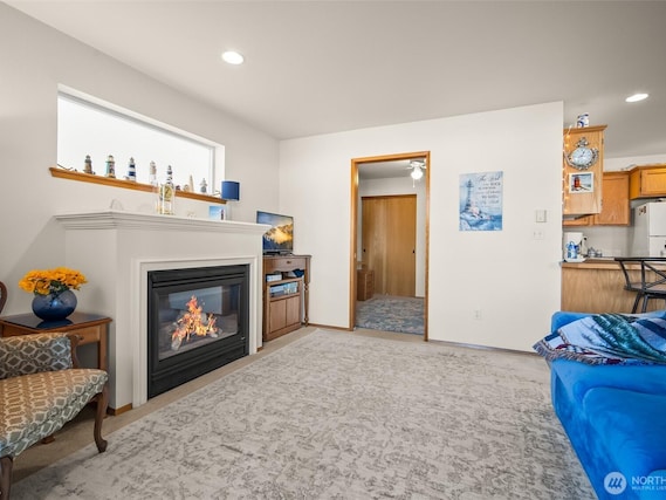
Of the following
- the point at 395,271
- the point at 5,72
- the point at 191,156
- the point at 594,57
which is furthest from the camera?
the point at 395,271

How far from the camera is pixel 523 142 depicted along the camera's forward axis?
328cm

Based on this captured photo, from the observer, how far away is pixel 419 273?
652 cm

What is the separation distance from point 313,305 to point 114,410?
8.56ft

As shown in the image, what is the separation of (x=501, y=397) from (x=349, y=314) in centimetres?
214

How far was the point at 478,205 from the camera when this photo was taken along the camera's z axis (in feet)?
11.4

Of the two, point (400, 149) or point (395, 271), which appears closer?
point (400, 149)

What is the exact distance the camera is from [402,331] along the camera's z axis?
4077 millimetres

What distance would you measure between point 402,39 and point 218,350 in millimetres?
2931

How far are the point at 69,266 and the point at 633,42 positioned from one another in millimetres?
4375

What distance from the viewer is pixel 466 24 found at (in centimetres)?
207

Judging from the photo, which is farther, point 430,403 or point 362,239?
point 362,239

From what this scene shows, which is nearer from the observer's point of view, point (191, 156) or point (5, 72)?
point (5, 72)

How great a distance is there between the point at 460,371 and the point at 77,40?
13.2 ft

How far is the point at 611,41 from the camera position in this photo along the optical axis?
2.21 m

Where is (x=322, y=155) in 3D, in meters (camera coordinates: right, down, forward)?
(-0.14, -1.31, 4.31)

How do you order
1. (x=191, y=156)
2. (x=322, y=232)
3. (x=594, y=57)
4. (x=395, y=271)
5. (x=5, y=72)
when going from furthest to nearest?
(x=395, y=271) > (x=322, y=232) > (x=191, y=156) > (x=594, y=57) > (x=5, y=72)

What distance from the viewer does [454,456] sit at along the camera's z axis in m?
1.62

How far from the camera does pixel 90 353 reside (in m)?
2.17

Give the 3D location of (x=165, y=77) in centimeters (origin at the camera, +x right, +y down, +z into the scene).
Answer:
(-150, -155, 283)

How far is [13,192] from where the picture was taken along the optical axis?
6.64ft

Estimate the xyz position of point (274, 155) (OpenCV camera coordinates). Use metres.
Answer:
(-0.83, -1.36, 4.47)

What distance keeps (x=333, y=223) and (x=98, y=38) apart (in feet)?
9.34
